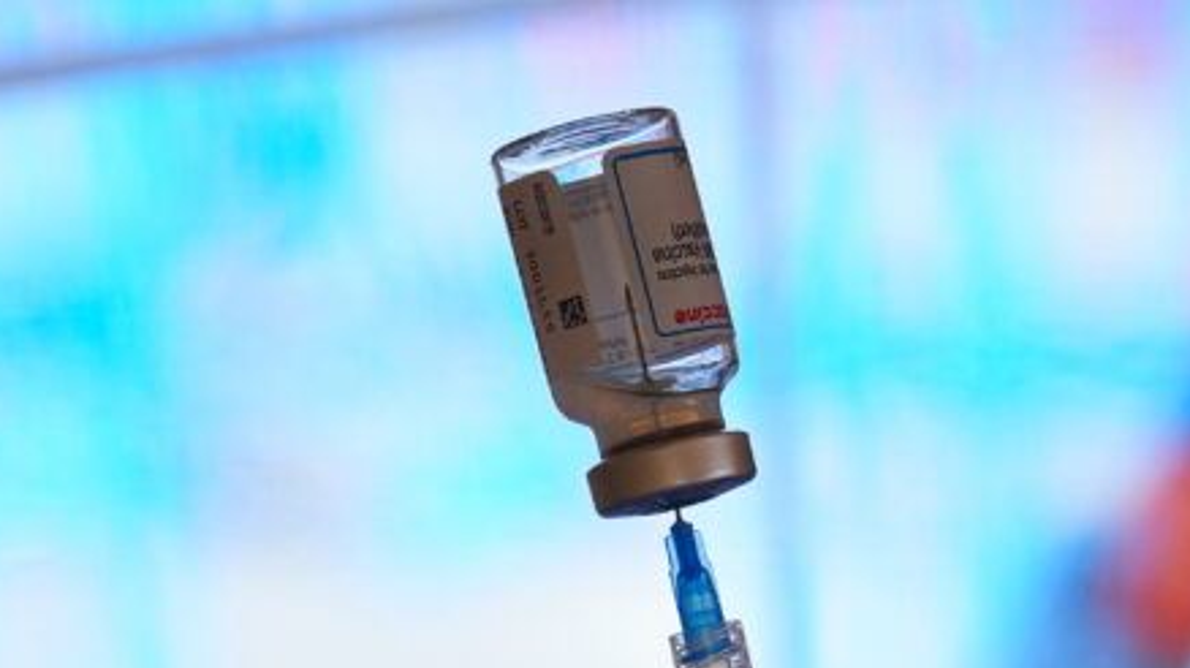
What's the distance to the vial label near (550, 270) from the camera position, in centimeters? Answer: roughly 41.3cm
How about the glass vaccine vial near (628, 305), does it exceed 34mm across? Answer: no
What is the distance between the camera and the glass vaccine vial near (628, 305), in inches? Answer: roughly 16.1in
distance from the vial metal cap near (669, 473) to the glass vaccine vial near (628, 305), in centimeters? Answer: roughly 2.1cm
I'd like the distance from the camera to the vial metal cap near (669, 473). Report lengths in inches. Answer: roughly 16.1in
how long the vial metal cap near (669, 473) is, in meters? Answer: roughly 0.020m
